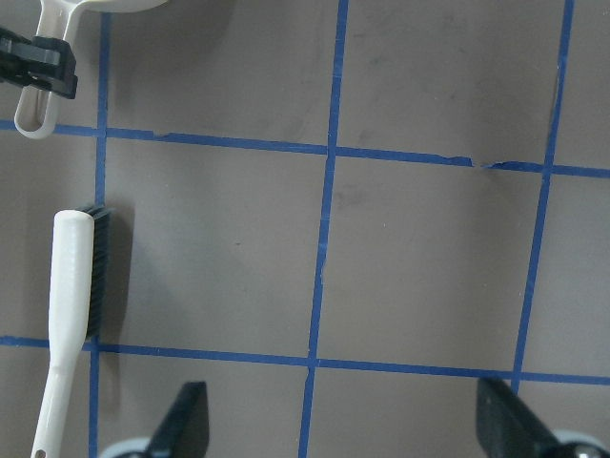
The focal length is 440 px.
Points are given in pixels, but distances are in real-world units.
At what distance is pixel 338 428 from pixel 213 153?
0.343m

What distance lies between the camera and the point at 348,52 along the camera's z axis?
456mm

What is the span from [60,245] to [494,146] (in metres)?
0.452

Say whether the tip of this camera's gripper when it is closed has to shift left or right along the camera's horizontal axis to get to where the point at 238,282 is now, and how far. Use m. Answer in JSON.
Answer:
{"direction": "left", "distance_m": 0.090}

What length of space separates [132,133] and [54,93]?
8.3 cm

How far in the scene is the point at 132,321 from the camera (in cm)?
49.0

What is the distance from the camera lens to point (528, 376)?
506 millimetres

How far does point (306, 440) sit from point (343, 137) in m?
0.348

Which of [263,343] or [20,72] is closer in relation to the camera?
[20,72]

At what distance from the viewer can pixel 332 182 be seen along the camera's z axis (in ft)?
1.553

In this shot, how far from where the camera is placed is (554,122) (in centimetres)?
46.9

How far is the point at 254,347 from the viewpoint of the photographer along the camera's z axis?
496 mm

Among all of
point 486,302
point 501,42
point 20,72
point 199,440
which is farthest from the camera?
point 486,302

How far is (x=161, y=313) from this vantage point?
0.489 meters

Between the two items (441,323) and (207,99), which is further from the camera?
(441,323)

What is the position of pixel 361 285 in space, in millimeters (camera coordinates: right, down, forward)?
(56, 66, 489)

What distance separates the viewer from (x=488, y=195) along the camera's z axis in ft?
1.568

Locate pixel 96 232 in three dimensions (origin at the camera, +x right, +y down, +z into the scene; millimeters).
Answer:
(-218, 6, 448)

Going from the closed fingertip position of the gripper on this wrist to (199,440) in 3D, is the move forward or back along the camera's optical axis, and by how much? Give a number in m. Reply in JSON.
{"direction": "back", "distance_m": 0.026}

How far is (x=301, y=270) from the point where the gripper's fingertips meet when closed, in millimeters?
327

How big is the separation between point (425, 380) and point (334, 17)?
0.408m

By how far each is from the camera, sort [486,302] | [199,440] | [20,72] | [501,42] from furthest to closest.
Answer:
[486,302] → [501,42] → [20,72] → [199,440]

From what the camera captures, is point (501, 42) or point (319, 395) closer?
point (501, 42)

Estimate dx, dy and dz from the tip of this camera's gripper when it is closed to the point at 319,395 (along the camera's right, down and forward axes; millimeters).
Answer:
(-1, 134, 345)

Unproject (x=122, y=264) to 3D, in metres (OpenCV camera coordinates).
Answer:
(-0.206, 0.042, 0.481)

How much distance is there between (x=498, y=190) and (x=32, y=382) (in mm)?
562

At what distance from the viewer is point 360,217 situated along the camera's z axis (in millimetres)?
479
